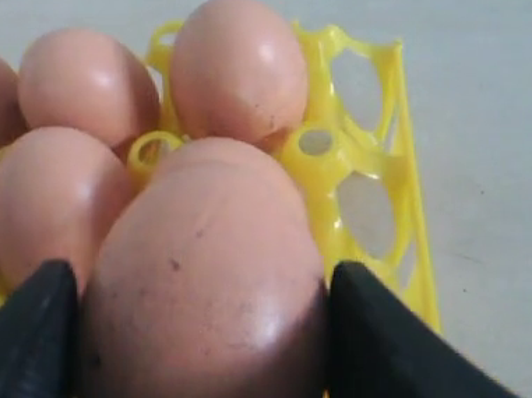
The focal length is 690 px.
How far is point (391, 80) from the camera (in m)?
0.26
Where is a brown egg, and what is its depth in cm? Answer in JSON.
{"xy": [205, 310], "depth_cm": 9.6}
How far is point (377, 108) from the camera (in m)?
0.26
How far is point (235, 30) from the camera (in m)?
0.19
